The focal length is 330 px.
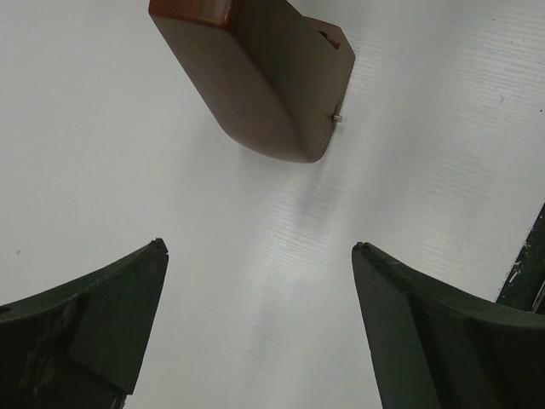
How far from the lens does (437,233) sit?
293 millimetres

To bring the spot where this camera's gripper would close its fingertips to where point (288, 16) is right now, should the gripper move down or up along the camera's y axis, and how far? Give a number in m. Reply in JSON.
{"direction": "up", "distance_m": 0.109}

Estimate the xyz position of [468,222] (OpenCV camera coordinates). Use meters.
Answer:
(0.168, 0.012, 0.287)

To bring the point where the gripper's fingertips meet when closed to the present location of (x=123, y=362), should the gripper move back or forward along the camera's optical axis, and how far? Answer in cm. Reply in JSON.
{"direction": "back", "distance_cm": 4.3}

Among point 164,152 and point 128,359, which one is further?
point 164,152

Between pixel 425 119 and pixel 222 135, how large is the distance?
0.618 feet

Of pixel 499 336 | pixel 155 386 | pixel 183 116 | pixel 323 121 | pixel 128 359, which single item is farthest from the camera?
pixel 155 386

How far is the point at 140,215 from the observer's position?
36.3 centimetres

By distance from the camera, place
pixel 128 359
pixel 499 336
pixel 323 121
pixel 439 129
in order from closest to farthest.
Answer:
pixel 499 336
pixel 128 359
pixel 323 121
pixel 439 129

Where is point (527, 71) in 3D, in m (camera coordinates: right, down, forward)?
(0.204, -0.111, 0.266)

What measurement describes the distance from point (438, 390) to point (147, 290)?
101mm

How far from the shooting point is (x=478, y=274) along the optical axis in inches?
11.35

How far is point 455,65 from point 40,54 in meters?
0.435

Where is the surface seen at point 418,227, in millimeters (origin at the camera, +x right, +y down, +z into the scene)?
(128, 17, 297)

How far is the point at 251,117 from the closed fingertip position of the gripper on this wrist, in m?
0.101

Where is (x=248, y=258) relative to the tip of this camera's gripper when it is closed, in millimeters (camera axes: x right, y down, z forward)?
(-20, 32, 189)

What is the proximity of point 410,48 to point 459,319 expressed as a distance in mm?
283

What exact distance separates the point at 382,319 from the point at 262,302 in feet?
0.785

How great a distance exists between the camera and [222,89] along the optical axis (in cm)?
18.4

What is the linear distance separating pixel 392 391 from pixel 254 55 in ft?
0.449

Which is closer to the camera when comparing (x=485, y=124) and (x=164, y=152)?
(x=485, y=124)

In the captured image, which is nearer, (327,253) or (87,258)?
(327,253)

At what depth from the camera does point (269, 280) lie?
335mm

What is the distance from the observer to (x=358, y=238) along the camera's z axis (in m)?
0.310

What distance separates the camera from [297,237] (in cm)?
32.4

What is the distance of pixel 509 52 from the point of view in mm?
268

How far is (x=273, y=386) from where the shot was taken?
0.343 metres
